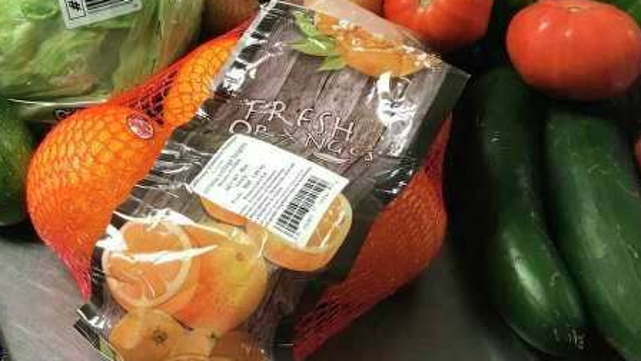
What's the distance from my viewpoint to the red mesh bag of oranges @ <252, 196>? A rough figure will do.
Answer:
69 centimetres.
